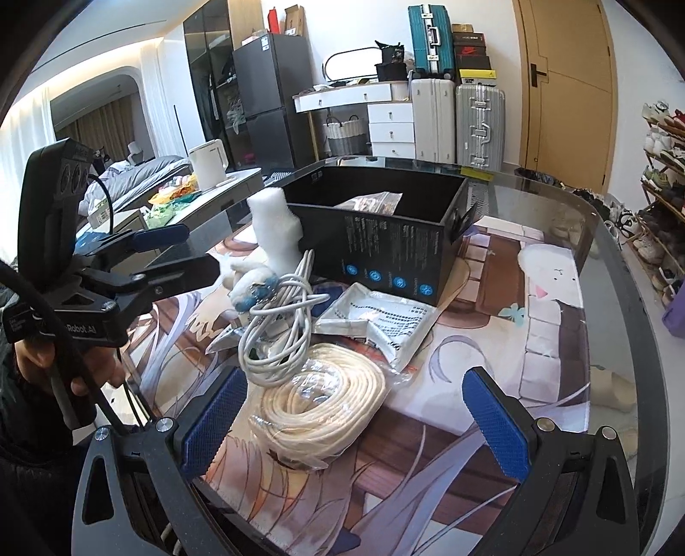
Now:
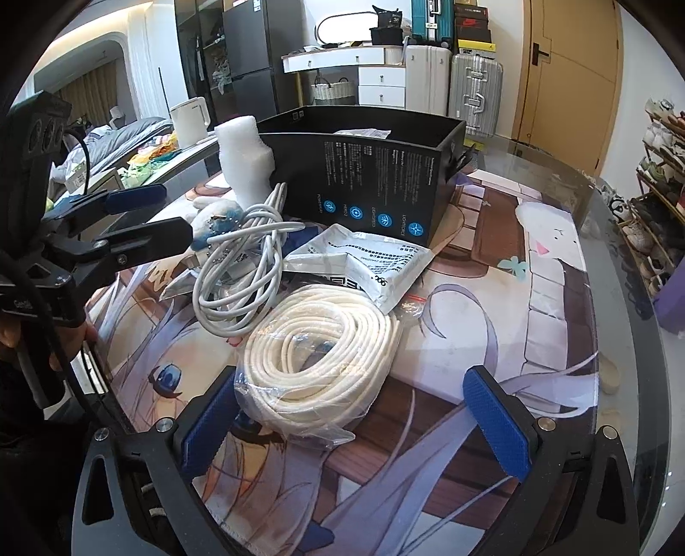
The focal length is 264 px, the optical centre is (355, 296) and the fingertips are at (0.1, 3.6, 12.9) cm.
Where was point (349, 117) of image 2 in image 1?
[363, 179]
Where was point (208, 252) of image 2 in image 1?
[249, 316]
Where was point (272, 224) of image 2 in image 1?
[302, 292]
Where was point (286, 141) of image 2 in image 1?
[312, 212]
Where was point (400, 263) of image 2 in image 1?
[411, 326]
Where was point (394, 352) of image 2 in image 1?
[409, 397]
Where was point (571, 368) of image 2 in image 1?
[563, 400]
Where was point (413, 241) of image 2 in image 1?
[423, 300]
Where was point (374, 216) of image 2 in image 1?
[391, 279]
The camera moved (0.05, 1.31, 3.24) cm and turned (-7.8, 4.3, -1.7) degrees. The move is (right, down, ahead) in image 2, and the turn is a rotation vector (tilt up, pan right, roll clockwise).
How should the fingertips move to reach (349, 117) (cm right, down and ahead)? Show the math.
Match in image 1: (363, 179)
Lens distortion: too large to triangulate
Depth by eye ~ 22.6 cm
Right of the camera ~ -0.7 cm
Down from the camera ~ -18.4 cm
From the fingertips = (right, down, depth) - fingertips = (-0.7, -18.4, 22.6) - (0.1, 3.6, 12.9) = (-0.8, -22.0, 9.7) cm
Between the fingers? no
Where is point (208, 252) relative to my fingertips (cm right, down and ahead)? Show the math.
Match in image 1: (249, 316)
Lens distortion: too large to triangulate
Depth by eye ~ 13.2 cm
Right of the camera ~ -8.4 cm
Down from the camera ~ -2.5 cm
From the fingertips = (right, down, depth) - fingertips = (-8.4, -2.5, 13.2) - (0.1, 3.6, 12.9) = (-8.5, -6.1, 0.3) cm
Between the fingers? no
